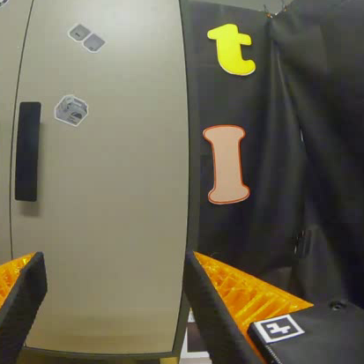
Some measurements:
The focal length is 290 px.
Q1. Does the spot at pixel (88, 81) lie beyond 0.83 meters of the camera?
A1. no

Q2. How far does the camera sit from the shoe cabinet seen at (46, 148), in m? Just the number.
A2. 0.346

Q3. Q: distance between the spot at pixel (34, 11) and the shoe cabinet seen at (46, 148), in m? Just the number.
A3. 0.261

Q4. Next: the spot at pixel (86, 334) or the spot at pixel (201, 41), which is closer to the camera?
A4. spot at pixel (86, 334)

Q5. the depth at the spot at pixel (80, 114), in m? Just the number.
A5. 0.354

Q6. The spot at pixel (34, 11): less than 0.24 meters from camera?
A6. no

